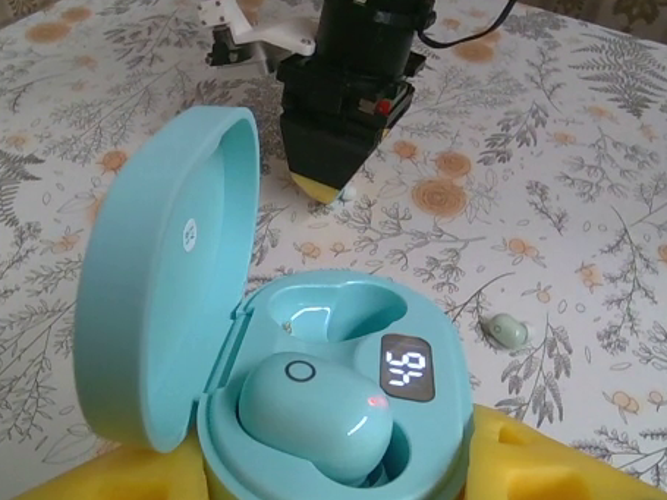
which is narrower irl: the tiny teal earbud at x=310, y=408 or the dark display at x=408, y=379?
dark display
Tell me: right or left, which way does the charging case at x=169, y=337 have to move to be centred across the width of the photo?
right
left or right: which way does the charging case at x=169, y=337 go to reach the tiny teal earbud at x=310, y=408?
right
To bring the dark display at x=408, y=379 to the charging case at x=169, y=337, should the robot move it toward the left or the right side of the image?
left
